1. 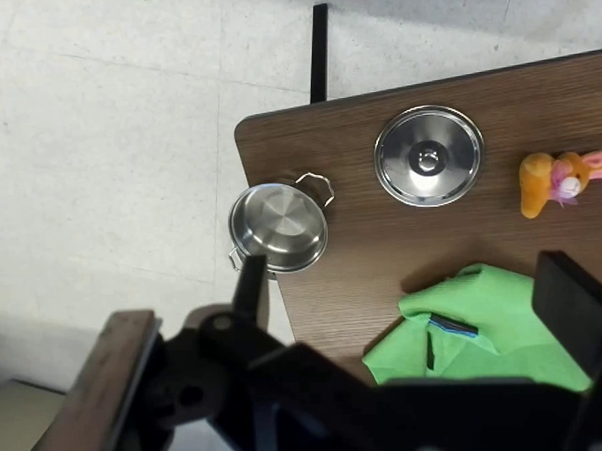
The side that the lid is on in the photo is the right.
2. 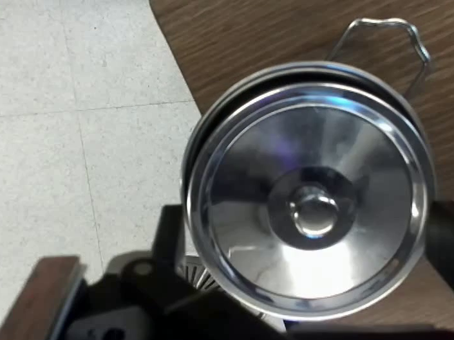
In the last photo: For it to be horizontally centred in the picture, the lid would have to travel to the left.
